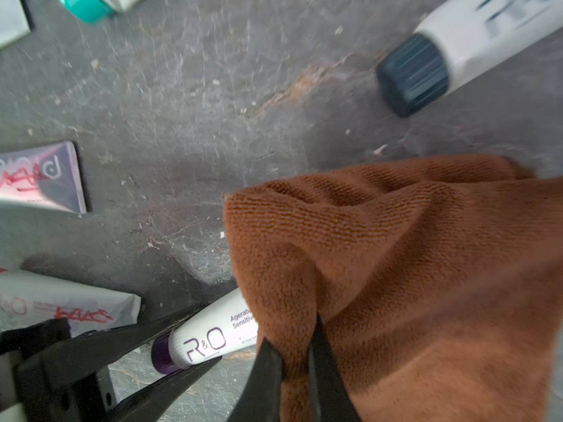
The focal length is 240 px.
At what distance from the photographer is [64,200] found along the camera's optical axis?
0.201 metres

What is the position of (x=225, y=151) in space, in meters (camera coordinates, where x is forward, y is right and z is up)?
(0.156, -0.036, 0.037)

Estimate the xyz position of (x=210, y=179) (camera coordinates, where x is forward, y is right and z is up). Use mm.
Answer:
(163, -48, 20)

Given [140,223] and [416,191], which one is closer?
[416,191]

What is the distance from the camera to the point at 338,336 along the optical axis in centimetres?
9.2

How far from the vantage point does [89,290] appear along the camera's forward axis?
0.678ft

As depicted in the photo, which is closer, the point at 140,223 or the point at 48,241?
the point at 140,223

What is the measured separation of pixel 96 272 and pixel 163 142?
13.0 centimetres

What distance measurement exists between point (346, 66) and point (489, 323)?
141mm

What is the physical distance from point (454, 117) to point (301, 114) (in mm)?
80

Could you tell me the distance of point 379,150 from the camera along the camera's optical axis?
0.129 metres

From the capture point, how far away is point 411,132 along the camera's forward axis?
0.122 metres

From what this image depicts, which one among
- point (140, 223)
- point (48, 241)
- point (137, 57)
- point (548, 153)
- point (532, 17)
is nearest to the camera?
point (532, 17)

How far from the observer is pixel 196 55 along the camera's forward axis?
15.0cm

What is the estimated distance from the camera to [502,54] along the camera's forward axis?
0.291 feet

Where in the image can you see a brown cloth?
(415, 255)

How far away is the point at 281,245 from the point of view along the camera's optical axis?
78mm

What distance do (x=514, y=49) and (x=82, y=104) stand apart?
0.262 meters
